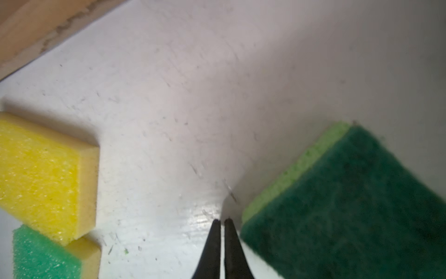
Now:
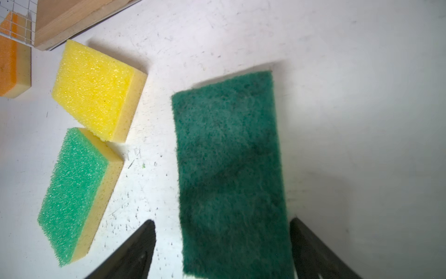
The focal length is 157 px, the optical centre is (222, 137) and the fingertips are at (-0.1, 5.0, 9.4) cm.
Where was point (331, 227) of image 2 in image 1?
out of view
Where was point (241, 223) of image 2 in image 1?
out of view
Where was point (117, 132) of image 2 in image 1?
[81, 225]
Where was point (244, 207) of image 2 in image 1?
out of view
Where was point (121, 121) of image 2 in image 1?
[82, 212]
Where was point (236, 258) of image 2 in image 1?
out of view
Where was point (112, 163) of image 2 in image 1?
[87, 260]
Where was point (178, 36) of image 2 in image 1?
[126, 96]
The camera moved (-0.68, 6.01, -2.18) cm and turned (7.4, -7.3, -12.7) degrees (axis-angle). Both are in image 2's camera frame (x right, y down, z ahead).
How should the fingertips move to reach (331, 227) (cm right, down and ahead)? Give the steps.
Match in image 1: out of view, so can't triangulate
Depth by eye ≈ 8.9 cm
Right of the camera ≈ 6.2 cm
Down from the camera ≈ 4.9 cm
Offset = (right, down, depth) − fingertips = (6.2, 4.9, 8.9) − (-0.1, 5.0, 9.4) = (6.3, -0.1, -0.5) cm
Between the fingers? no
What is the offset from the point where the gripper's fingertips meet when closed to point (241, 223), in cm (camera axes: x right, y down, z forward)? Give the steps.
Match in image 1: out of view, so can't triangulate
Depth by eye ≈ 9.0 cm
Right of the camera ≈ 1.1 cm
Down from the camera ≈ 4.6 cm
Offset = (right, down, depth) − fingertips = (1.1, 4.6, 9.0) − (-0.1, 5.0, 9.4) = (1.2, -0.4, -0.4) cm
Between the fingers? yes
